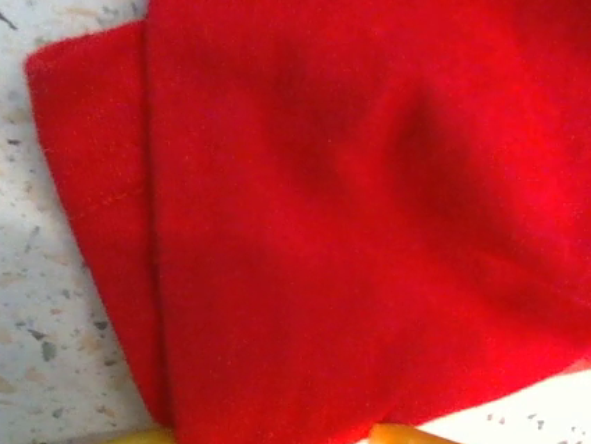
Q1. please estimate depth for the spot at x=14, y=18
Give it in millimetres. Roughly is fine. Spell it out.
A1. sixty-eight millimetres

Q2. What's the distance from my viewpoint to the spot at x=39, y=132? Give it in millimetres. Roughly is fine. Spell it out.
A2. seventy-one millimetres

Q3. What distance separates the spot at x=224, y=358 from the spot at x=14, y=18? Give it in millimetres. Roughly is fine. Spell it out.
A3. fifty-five millimetres

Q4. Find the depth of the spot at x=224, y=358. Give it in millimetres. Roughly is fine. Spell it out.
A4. eighty-three millimetres

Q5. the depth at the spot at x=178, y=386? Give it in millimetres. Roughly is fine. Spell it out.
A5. eighty-two millimetres

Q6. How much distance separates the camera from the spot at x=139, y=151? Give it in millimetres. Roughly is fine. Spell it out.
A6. seventy-six millimetres

